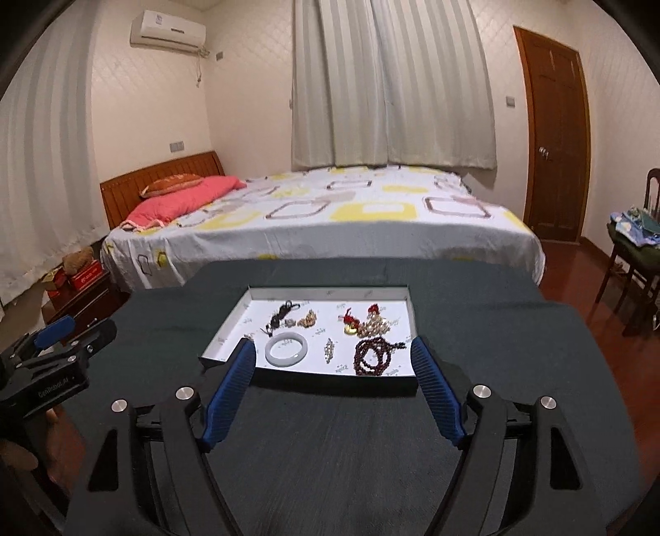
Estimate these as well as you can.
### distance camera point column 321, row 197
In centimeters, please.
Around 103.8 centimeters.

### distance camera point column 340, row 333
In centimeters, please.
Around 41.2 centimeters.

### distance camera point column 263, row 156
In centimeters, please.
Around 205.9 centimeters.

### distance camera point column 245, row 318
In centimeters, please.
Around 47.4 centimeters.

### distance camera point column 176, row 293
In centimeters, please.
Around 59.3 centimeters.

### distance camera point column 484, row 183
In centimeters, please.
Around 171.7 centimeters.

